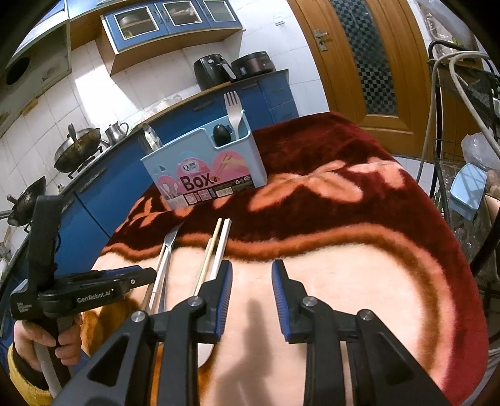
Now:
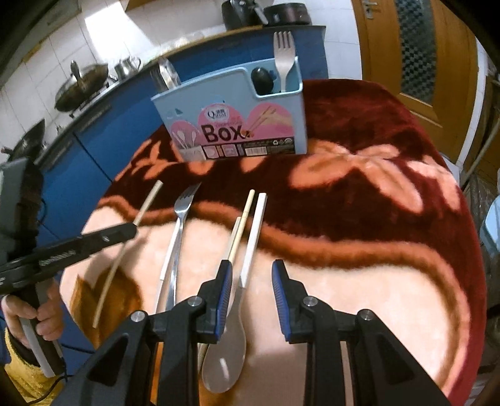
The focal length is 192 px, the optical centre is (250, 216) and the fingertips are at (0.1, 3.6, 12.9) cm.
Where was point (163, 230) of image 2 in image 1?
[156, 259]
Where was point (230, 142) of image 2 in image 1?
[203, 188]
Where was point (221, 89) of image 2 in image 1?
[190, 146]
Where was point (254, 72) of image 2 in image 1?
[215, 129]
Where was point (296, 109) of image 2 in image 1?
[247, 152]
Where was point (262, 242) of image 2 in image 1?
[227, 252]
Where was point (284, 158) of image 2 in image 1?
[245, 193]
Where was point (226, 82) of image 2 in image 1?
[192, 140]
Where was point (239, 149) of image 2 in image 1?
[211, 193]
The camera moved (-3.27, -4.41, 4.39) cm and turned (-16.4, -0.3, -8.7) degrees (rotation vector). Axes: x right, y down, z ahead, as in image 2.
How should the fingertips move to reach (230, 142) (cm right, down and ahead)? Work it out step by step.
In image 1: (203, 188)
Lens distortion: too large to triangulate
Depth ≈ 22.3 cm
Right of the camera ≈ -2.5 cm
Down from the camera ≈ -9.1 cm
From the fingertips = (right, down, depth) − fingertips = (-2.5, -9.1, 22.3) − (0.1, 3.6, 12.9) = (-2.6, -12.7, 9.4) cm
Between the fingers? no
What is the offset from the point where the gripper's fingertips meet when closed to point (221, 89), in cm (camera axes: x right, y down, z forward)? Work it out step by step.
In image 1: (190, 146)
Lens distortion: too large to triangulate
Depth ≈ 16.8 cm
Right of the camera ≈ -3.1 cm
Down from the camera ≈ -13.4 cm
From the fingertips = (right, down, depth) − fingertips = (-3.1, -13.4, 16.8) − (0.1, 3.6, 12.9) = (-3.2, -17.0, 3.9) cm
Between the fingers? no
